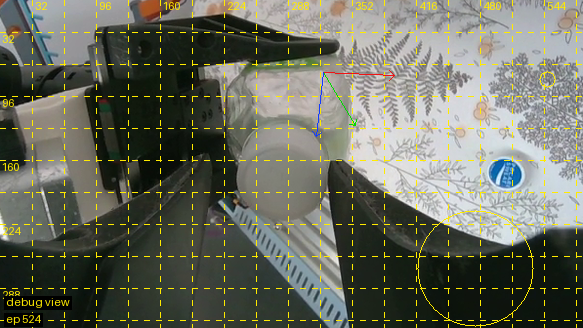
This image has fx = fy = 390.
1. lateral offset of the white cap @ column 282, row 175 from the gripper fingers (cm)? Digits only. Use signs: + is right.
0.5
